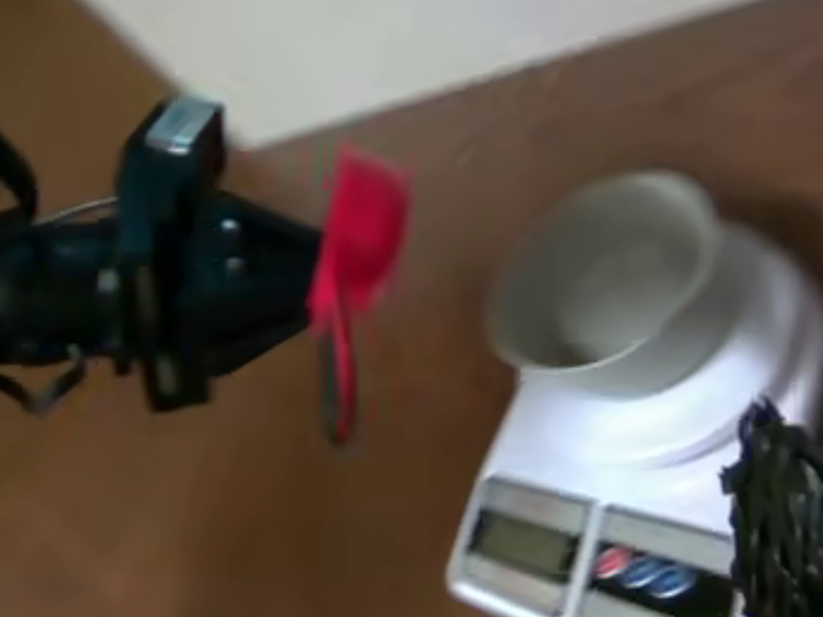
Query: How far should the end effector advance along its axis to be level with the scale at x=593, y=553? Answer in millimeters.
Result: About 192 mm
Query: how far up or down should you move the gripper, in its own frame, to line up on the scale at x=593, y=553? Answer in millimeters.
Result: Down by 209 mm
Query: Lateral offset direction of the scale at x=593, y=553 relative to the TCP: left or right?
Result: Right
